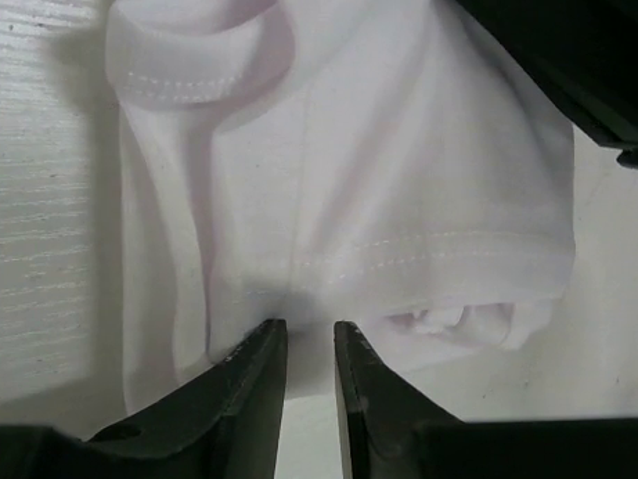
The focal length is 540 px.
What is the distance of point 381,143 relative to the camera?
0.542ft

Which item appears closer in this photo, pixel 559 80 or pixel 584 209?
pixel 559 80

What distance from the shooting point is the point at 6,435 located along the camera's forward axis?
0.03 meters

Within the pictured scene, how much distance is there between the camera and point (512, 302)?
7.34 inches

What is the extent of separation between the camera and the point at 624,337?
37.8 cm

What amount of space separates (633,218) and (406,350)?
26.0 cm

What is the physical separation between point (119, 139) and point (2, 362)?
0.05 metres

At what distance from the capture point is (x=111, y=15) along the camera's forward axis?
11.4 centimetres

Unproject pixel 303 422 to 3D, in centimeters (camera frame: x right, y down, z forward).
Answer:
(-0.5, 5.9, 17.0)

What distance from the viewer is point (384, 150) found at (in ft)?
0.54

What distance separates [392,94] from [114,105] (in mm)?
83

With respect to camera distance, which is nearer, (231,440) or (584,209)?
(231,440)

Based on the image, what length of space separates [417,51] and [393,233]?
57mm

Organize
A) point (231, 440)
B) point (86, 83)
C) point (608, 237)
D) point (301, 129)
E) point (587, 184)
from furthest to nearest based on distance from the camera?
point (608, 237) > point (587, 184) > point (301, 129) > point (86, 83) > point (231, 440)

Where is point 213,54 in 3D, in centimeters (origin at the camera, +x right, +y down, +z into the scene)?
(-2.4, -4.2, 12.6)

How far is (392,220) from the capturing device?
0.548 feet

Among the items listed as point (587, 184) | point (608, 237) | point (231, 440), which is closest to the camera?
point (231, 440)

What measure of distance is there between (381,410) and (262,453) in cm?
4.9

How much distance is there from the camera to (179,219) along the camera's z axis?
128mm

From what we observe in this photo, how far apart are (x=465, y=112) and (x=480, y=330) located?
75 mm

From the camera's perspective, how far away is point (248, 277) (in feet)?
0.46

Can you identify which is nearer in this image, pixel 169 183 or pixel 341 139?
pixel 169 183

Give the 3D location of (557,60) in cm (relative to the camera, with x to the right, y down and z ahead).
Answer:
(7.1, -5.3, 16.2)
